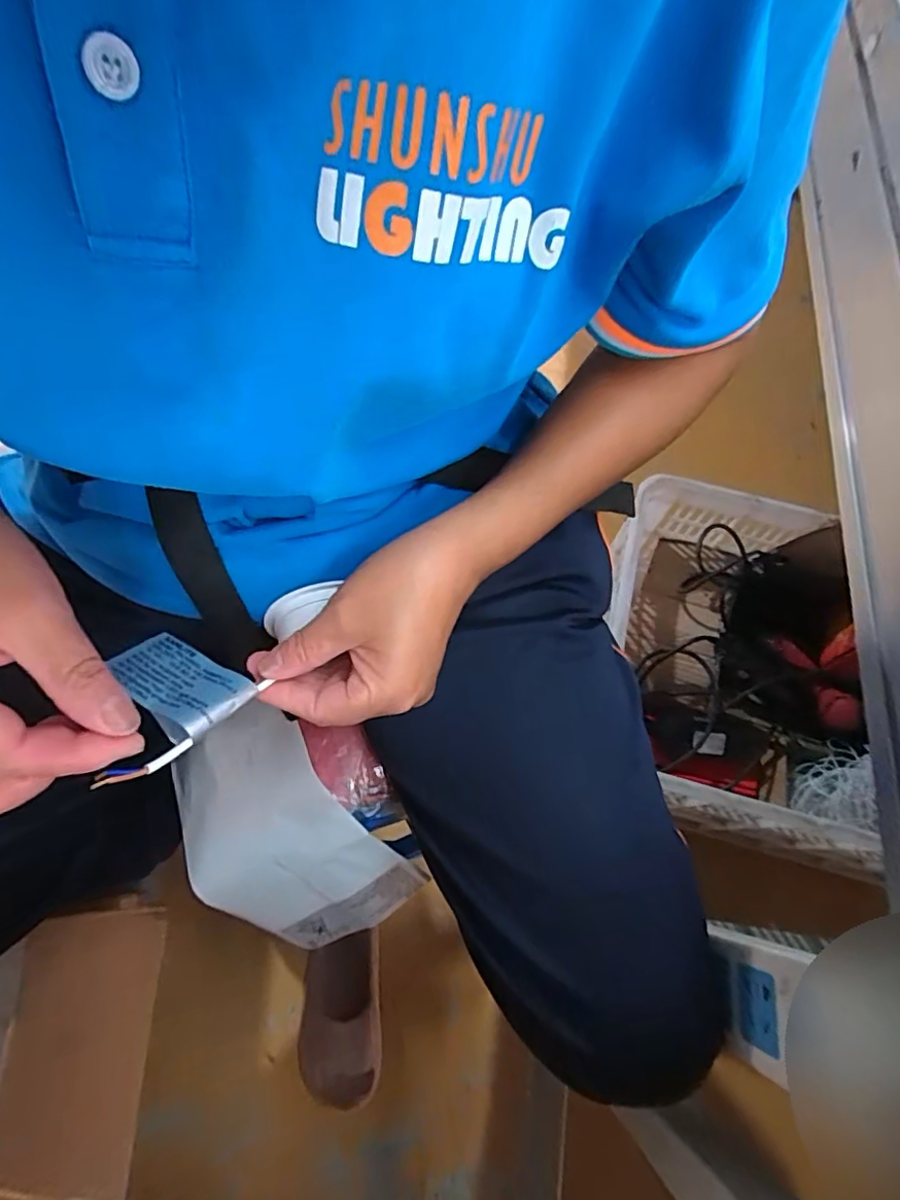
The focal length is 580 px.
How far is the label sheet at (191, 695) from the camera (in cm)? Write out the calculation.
Endpoints: (145, 640), (221, 721)
Real size ~ 4.9 cm
Size in the image = sqrt((221 - 145)**2 + (721 - 640)**2) = 111 px
Distance = focal length * real size / size in the image = 580 * 4.9 / 111 = 25.6 cm
